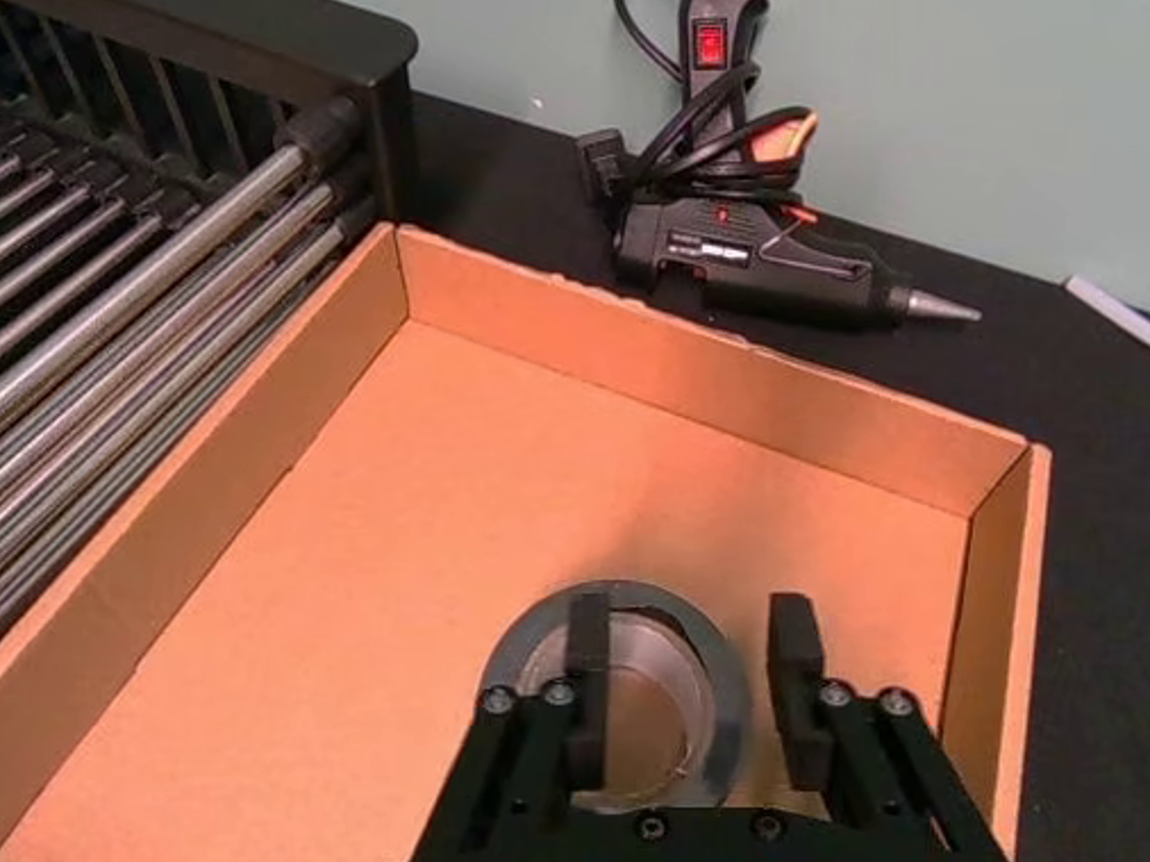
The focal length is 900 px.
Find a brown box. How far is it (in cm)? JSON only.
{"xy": [414, 474], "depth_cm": 26.0}
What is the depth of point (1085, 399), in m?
0.300
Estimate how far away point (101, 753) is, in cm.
20.4
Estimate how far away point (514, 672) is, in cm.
19.8
